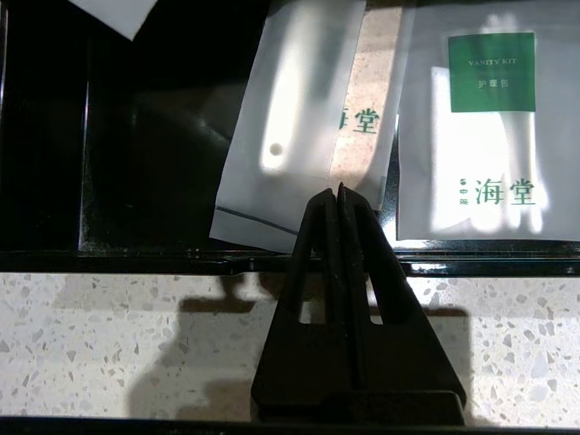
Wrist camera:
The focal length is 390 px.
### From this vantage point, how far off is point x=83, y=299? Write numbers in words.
Seventeen centimetres

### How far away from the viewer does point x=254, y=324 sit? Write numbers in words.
Fifteen centimetres

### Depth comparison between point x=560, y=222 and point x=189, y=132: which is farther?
Point x=189, y=132

